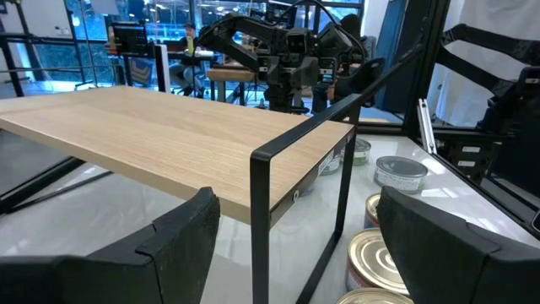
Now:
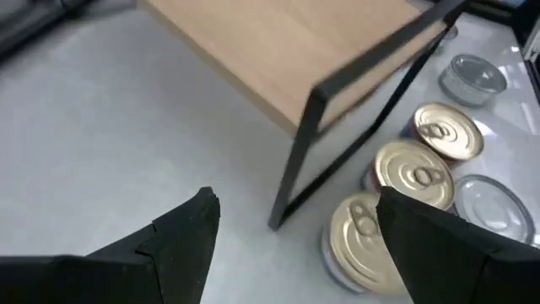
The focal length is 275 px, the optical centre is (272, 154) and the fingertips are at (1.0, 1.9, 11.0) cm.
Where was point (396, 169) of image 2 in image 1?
[374, 256]
